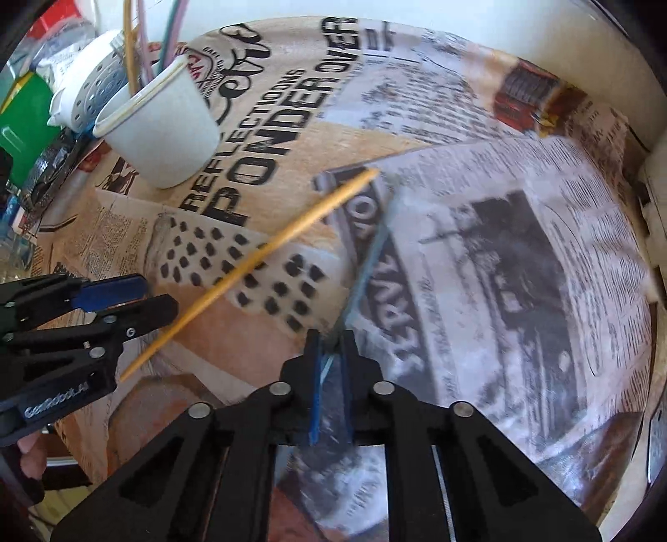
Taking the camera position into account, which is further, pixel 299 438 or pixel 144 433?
pixel 144 433

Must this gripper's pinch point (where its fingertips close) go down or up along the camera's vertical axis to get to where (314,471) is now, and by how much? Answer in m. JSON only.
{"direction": "down", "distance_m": 0.067}

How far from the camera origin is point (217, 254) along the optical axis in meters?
0.156

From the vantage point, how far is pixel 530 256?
12.6 cm

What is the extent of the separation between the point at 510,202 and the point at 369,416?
164mm

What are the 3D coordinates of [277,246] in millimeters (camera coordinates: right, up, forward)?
(-29, 17, 149)

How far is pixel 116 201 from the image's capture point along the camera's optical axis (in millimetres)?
202

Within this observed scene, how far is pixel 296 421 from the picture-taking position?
68mm

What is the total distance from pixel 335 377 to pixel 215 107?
29.1 centimetres

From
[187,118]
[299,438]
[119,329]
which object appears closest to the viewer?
[299,438]

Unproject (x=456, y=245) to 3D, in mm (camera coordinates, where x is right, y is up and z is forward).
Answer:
(76, 17, 136)

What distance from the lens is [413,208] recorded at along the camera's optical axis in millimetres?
148

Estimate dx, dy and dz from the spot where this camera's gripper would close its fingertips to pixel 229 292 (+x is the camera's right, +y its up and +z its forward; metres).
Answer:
(-0.059, 0.026, 0.017)

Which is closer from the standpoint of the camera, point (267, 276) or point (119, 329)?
point (119, 329)

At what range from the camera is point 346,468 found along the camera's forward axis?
106 millimetres

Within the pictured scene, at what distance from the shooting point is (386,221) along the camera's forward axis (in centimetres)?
14.8

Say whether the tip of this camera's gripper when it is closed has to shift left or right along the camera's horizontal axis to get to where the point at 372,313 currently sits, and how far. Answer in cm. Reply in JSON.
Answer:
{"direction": "right", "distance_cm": 2.3}

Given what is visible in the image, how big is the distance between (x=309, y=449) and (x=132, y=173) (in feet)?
1.022

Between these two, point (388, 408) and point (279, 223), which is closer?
point (388, 408)

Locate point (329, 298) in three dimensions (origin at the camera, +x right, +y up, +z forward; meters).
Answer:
(0.002, -0.012, 0.137)

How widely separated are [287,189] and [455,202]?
11.1cm

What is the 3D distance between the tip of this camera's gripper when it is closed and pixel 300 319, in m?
0.021

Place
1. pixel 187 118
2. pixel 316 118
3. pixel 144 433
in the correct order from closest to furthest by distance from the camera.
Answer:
pixel 144 433, pixel 187 118, pixel 316 118

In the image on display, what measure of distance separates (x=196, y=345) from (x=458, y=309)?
0.152 m

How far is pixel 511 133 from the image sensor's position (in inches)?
6.35

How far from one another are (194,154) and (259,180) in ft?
0.221

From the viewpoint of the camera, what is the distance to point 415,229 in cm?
14.3
